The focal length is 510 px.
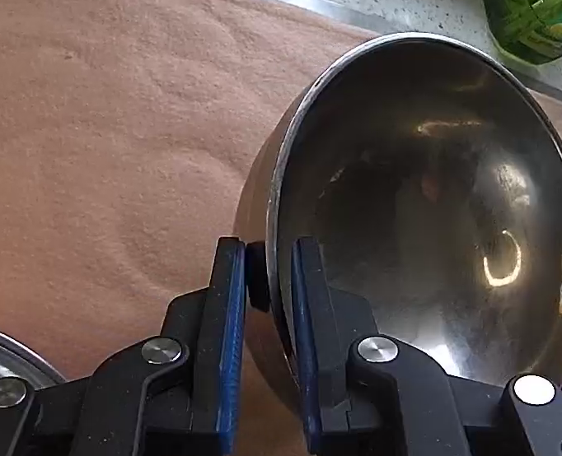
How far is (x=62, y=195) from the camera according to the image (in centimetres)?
19.7

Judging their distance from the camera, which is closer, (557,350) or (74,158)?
(557,350)

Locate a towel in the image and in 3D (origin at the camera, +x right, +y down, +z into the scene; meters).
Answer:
(80, 111), at (-0.088, -0.048, 0.205)

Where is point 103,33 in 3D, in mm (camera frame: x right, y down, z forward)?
(-85, -89, 216)

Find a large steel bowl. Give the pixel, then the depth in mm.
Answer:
[429,207], 189 mm

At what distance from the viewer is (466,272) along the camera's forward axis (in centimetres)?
18.9

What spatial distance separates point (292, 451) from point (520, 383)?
175 millimetres

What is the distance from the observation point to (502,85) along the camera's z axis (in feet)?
0.58

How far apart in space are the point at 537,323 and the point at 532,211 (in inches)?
1.80

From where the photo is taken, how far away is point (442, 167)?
0.19 m

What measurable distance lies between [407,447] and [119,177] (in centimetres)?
17.7

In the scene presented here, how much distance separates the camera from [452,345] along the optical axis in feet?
0.59

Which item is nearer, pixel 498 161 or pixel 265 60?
pixel 498 161

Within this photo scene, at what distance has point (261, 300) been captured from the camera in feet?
0.40

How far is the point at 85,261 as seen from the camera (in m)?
0.20

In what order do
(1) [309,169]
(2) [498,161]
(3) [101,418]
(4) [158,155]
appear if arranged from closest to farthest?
1. (3) [101,418]
2. (1) [309,169]
3. (2) [498,161]
4. (4) [158,155]

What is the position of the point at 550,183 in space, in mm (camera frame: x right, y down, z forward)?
(110, -14, 186)

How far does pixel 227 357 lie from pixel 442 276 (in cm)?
12.3

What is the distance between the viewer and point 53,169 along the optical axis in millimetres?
197
